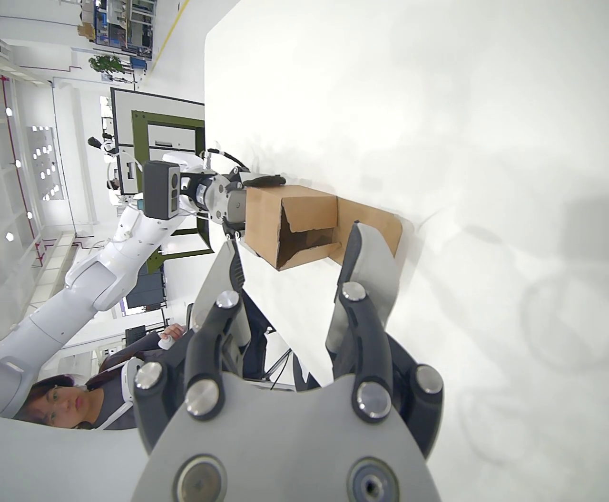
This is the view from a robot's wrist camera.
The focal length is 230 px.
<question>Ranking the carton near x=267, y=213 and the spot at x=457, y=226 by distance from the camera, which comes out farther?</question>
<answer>The carton near x=267, y=213 sits farther back.</answer>
